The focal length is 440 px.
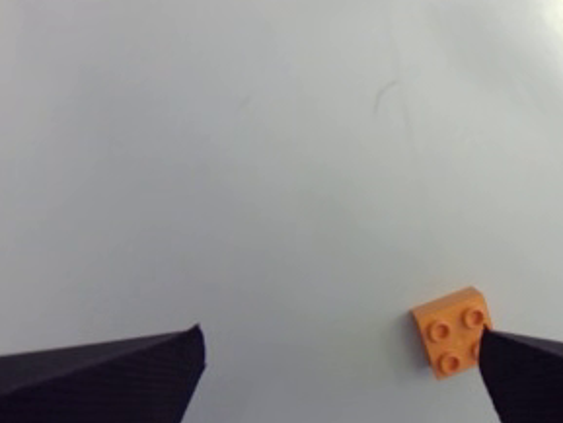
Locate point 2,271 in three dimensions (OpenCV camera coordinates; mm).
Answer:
(-172, 35, 230)

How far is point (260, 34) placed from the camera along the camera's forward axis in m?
0.203

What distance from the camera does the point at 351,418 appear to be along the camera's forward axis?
0.201 m

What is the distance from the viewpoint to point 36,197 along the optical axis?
22.5 centimetres

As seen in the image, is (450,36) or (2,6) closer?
(450,36)

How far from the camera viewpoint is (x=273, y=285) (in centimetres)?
20.5

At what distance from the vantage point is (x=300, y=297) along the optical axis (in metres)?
0.203

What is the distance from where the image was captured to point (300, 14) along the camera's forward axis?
0.656 ft

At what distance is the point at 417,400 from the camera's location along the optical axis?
0.641ft

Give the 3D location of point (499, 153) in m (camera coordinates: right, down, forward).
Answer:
(0.101, -0.028, 0.187)

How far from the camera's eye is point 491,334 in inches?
3.80

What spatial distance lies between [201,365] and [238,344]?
0.102m

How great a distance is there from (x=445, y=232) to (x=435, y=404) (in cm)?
8.6

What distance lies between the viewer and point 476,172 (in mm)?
189

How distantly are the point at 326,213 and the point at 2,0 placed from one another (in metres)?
0.256

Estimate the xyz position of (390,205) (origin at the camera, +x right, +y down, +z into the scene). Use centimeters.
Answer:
(4.9, -0.3, 19.6)

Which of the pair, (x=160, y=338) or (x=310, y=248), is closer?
(x=160, y=338)

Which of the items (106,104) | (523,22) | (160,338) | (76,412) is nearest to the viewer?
(76,412)

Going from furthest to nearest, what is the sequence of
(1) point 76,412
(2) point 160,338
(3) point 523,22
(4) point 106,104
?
(4) point 106,104, (3) point 523,22, (2) point 160,338, (1) point 76,412

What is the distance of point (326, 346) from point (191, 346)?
11.1 centimetres

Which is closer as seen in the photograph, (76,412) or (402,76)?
(76,412)

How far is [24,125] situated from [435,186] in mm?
228

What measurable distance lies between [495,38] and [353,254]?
0.127 meters
